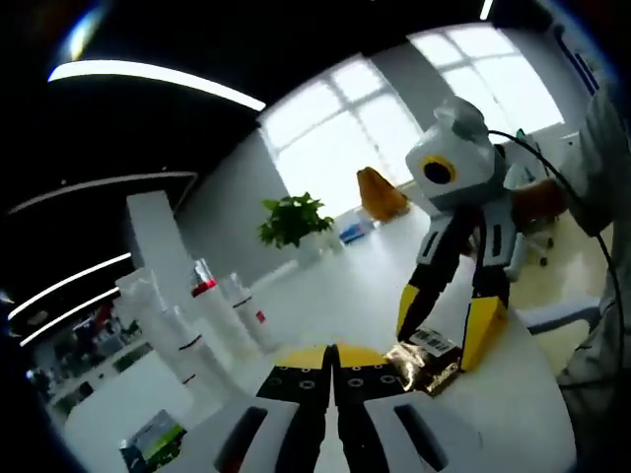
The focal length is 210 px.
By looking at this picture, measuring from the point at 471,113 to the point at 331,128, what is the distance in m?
2.483

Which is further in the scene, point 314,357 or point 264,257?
point 264,257

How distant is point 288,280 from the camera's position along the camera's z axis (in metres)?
0.818

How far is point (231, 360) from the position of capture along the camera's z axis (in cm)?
28.6

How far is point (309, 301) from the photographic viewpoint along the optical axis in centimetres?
42.5

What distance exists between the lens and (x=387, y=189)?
121.6cm

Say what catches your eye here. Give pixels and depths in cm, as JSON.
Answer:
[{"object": "gold packet", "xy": [426, 360], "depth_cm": 12.6}]

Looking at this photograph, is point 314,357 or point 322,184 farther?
point 322,184

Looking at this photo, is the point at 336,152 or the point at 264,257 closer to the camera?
the point at 336,152

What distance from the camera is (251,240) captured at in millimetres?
2838

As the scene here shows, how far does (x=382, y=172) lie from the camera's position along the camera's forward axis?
2184 millimetres

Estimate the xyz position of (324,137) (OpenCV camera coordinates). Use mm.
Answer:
(-16, -1337, 2259)

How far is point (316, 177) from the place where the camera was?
2.422m

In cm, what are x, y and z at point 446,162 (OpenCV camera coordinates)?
(9.0, -6.5, 12.8)

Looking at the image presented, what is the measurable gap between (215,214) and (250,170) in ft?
3.137

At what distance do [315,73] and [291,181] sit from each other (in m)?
1.564

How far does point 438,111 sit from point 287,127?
2.732m

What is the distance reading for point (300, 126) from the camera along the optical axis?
230.8cm
